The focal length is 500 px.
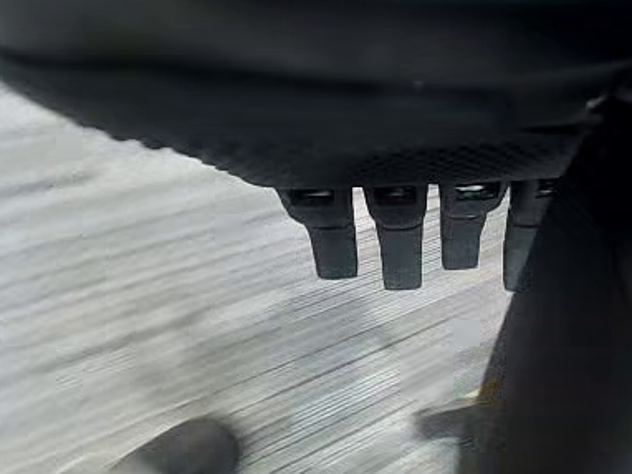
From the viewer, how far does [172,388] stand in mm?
531

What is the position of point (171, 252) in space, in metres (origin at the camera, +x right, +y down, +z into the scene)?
(-0.143, 0.017, 0.559)

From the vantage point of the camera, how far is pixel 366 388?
0.56m

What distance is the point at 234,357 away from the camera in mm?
544

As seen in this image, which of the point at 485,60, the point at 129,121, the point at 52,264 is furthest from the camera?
the point at 52,264

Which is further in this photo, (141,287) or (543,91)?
(141,287)

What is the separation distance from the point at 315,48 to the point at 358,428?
55.0cm

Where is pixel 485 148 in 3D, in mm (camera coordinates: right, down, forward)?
(24, -13, 69)

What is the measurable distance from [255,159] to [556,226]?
0.05m

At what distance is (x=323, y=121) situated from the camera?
0.220 ft

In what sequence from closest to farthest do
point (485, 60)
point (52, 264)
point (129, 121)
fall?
1. point (485, 60)
2. point (129, 121)
3. point (52, 264)

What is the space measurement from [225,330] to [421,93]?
0.51 metres

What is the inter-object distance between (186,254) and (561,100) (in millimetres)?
531

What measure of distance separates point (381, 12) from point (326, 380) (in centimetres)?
53.4

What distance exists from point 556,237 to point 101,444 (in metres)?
0.53

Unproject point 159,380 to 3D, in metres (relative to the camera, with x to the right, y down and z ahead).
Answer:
(-0.146, 0.139, 0.532)

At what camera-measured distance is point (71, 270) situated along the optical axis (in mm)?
549

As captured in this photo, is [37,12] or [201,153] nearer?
[37,12]

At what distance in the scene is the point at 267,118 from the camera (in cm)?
6.8

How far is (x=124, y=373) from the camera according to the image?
0.53 m

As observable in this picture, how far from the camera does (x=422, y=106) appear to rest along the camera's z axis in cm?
6.1

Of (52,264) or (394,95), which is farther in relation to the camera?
(52,264)

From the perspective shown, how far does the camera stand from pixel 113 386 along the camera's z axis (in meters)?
0.53
